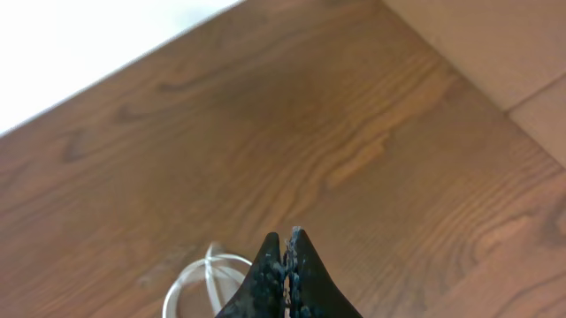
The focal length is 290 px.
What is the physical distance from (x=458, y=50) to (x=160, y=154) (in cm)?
46.3

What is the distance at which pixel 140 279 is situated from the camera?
35.7cm

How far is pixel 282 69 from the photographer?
449 millimetres

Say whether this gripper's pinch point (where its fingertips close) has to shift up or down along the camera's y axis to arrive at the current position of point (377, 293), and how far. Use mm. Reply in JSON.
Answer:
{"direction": "down", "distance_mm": 128}

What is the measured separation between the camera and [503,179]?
0.381 meters

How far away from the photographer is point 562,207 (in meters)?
0.366

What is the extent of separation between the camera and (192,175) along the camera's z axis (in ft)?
1.305

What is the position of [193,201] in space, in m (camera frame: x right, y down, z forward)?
(-0.117, 0.059, 0.386)

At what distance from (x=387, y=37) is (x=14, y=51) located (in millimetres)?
516

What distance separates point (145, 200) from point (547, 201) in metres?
0.531

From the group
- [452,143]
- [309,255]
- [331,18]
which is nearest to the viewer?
[309,255]

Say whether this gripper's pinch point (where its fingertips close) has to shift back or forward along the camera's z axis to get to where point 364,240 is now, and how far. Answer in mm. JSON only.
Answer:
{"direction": "forward", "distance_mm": 268}

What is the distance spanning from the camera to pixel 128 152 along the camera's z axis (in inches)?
16.21

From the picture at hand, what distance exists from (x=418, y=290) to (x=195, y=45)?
1.567 feet

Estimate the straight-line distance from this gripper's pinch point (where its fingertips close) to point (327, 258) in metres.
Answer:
0.284

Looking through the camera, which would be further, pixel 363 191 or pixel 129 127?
pixel 129 127

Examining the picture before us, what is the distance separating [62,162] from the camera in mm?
409

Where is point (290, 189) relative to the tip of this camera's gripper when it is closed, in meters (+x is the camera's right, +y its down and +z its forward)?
(0.014, 0.008, 0.292)

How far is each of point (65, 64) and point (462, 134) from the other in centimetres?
56.6

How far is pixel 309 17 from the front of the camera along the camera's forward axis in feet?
1.575

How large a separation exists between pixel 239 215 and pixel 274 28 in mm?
310

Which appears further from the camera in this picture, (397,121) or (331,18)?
(331,18)

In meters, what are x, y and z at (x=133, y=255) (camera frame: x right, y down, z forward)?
(-0.189, 0.126, 0.366)

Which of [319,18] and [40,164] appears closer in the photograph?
[40,164]

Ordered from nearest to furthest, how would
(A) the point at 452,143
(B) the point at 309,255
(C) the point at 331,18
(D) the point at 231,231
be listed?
(B) the point at 309,255 < (D) the point at 231,231 < (A) the point at 452,143 < (C) the point at 331,18

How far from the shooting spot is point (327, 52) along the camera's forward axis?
1.495ft

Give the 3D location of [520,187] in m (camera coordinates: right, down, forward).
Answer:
(0.318, 0.040, 0.376)
